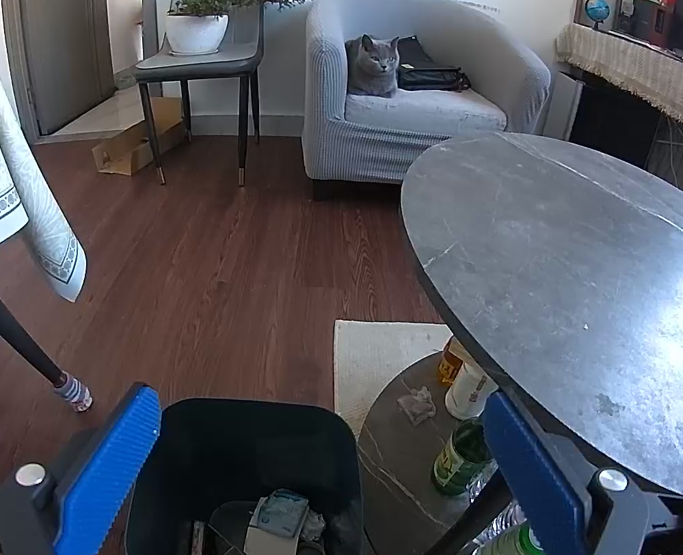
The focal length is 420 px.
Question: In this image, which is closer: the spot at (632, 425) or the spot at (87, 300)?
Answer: spot at (632, 425)

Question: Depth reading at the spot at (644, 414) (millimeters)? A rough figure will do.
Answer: 169

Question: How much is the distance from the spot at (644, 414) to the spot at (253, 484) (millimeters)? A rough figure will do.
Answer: 546

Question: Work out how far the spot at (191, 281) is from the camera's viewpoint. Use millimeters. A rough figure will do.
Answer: 997

